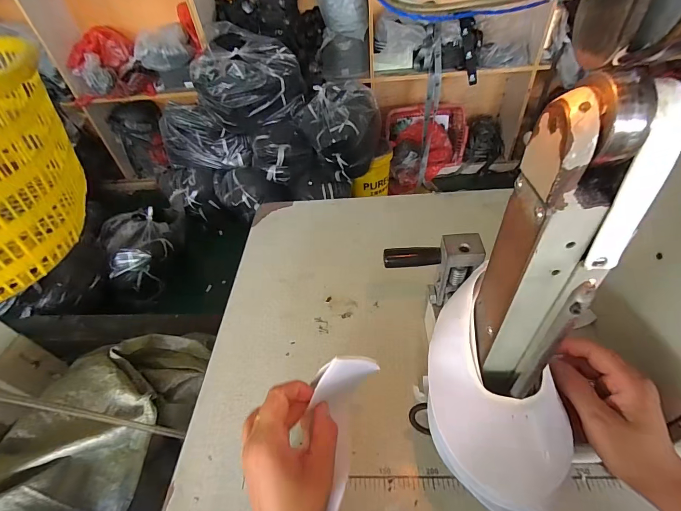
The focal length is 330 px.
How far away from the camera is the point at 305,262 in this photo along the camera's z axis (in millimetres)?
569

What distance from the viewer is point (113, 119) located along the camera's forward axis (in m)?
2.057

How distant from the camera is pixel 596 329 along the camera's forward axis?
381 mm

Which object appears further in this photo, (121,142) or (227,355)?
(121,142)

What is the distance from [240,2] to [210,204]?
1.061 metres

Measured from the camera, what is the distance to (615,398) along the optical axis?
271mm

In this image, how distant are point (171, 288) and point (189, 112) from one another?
86.3 cm

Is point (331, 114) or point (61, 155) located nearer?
point (61, 155)

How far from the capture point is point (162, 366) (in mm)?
756

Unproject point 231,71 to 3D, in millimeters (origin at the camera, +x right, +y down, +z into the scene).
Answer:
(-491, -829, 1494)

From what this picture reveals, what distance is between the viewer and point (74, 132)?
2182 mm

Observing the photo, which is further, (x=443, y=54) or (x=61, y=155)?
(x=443, y=54)

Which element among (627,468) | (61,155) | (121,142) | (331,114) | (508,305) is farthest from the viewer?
(121,142)

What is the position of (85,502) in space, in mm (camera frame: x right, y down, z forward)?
(-417, 403, 543)

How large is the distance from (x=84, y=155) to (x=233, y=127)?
54.71 inches

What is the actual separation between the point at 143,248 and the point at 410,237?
1329 mm

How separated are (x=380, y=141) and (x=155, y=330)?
1313 millimetres

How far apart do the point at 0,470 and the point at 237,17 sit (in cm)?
198.3

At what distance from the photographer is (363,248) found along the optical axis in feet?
1.909

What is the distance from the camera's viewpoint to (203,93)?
1544mm

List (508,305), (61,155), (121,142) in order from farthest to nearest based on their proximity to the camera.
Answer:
(121,142), (61,155), (508,305)

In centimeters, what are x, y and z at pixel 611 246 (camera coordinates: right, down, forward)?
(14.4, -0.5, 17.6)

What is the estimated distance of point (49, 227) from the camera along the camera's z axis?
0.588m
